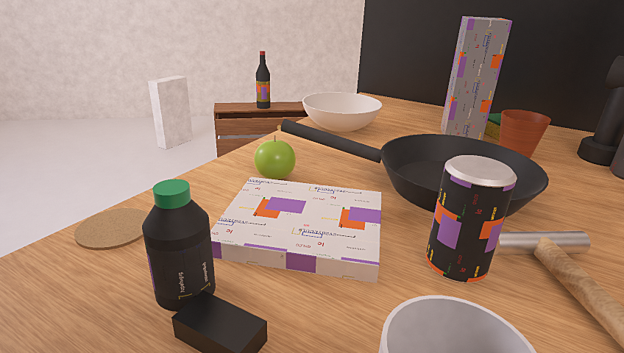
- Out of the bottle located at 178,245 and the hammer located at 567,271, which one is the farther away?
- The hammer
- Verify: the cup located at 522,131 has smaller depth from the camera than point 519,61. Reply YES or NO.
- YES
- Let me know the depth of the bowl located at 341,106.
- 89.3 centimeters
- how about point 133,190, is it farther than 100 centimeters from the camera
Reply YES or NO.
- YES
